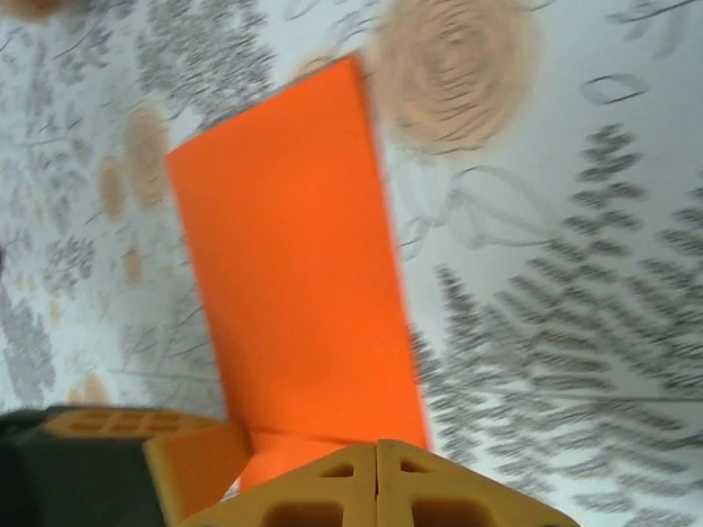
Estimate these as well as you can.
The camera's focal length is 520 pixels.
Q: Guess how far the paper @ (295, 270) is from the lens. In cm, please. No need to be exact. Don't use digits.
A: Sixteen centimetres.
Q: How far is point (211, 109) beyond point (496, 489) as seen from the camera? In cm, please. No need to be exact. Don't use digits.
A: Ten centimetres.
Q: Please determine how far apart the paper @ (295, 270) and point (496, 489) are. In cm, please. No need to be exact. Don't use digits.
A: Ten centimetres.
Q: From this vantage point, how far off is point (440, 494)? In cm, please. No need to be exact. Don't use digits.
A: Seven centimetres.
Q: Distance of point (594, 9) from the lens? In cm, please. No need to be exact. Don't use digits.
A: Nine centimetres.
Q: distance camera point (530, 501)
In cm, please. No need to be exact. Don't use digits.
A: Seven centimetres.
